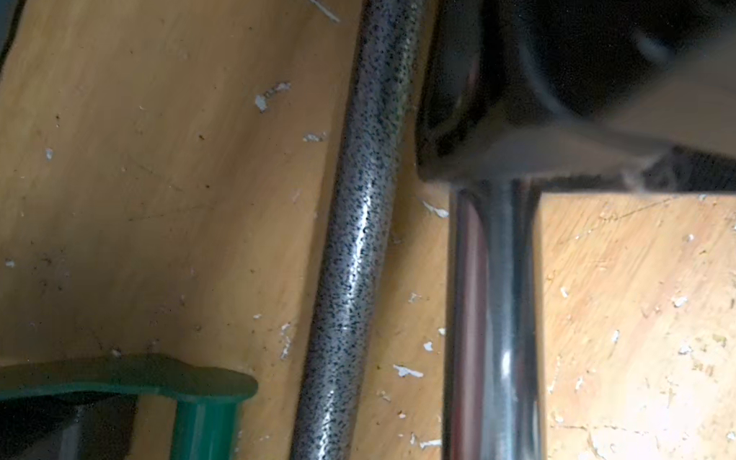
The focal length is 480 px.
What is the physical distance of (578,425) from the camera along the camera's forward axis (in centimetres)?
17.4

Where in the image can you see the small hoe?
[494,364]

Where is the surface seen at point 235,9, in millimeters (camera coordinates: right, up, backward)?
(-47, 77, -218)

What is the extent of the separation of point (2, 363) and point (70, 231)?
6.2 cm

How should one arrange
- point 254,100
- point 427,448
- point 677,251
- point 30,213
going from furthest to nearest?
point 30,213
point 254,100
point 427,448
point 677,251

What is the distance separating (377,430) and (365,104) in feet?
0.387

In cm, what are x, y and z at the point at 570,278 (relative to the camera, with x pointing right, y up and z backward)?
(8.0, -1.7, -17.9)

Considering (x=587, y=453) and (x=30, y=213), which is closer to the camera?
(x=587, y=453)

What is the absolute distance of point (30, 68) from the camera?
0.241m

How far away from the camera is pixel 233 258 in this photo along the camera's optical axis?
21.5 cm

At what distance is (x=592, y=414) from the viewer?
173 millimetres

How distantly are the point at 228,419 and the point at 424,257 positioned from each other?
9.4 cm

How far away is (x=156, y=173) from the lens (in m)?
0.225

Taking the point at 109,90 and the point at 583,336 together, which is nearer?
the point at 583,336

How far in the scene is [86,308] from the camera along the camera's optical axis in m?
0.231

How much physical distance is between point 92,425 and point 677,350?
0.228 meters

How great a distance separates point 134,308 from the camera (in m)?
0.225

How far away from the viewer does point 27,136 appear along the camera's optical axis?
240 mm
